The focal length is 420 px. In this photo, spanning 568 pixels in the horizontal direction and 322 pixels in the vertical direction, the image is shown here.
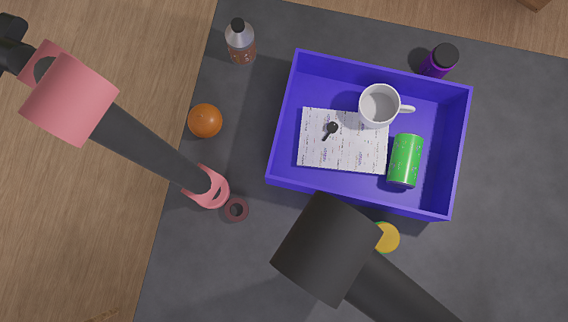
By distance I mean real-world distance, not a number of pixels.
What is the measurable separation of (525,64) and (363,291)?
2.951 feet

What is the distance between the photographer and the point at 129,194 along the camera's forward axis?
5.871 ft

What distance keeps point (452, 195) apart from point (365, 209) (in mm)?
201

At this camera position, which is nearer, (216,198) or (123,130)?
(123,130)

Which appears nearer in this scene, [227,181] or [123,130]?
[123,130]

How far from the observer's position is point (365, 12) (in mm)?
1947

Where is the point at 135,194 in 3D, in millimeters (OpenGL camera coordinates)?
(-636, -144, -1790)

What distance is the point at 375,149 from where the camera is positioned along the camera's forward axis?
1013 mm

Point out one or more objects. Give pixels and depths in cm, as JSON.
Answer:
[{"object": "can", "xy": [405, 160], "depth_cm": 96.4}, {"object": "book", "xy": [342, 145], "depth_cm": 101.3}, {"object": "jar", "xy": [440, 61], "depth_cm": 96.9}]

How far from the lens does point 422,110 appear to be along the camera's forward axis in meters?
1.052

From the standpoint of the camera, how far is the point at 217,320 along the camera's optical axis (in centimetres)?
96.3

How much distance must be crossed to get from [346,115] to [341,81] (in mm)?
96

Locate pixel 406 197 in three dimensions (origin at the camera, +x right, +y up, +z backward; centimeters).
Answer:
(29.1, -8.6, -101.5)

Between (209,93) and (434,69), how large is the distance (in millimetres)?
542

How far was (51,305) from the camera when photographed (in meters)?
1.708

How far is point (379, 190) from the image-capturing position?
1.017 metres

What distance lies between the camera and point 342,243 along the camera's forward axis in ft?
1.383

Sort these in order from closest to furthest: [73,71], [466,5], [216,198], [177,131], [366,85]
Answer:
[73,71]
[216,198]
[366,85]
[177,131]
[466,5]
